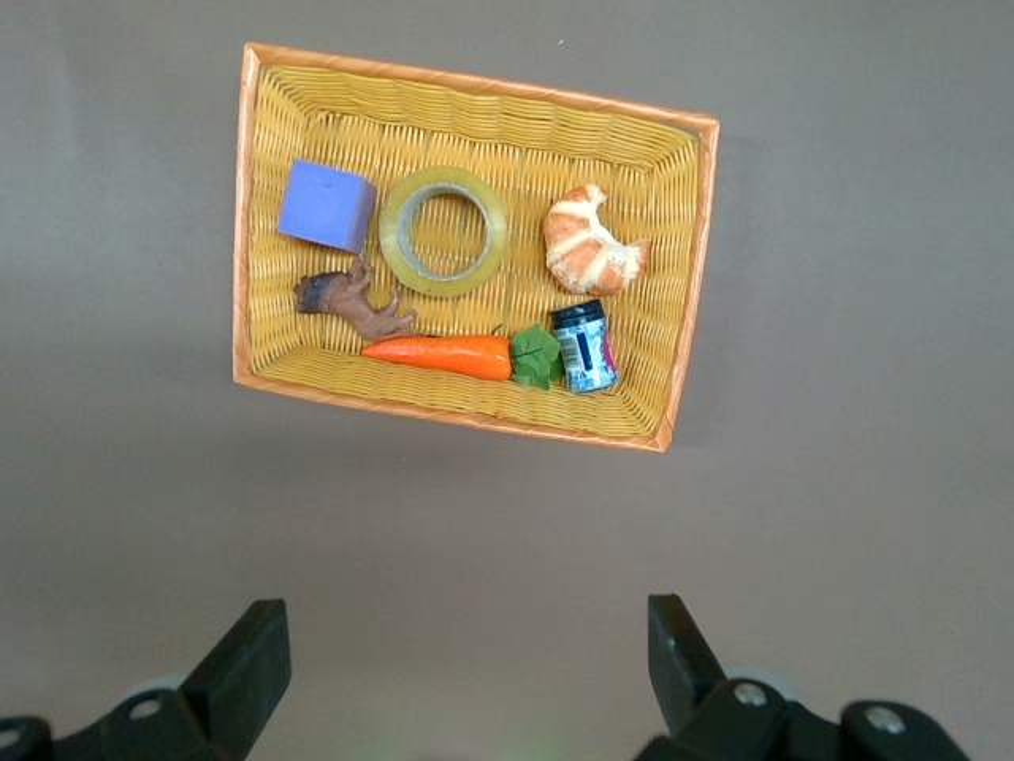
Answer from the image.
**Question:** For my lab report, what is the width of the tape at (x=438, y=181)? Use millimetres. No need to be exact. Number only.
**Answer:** 114

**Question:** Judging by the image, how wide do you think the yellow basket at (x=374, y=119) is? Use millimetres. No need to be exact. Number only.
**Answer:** 396

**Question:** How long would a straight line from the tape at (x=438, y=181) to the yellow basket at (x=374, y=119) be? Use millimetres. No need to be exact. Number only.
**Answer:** 84

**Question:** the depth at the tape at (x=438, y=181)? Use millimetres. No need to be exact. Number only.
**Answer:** 543

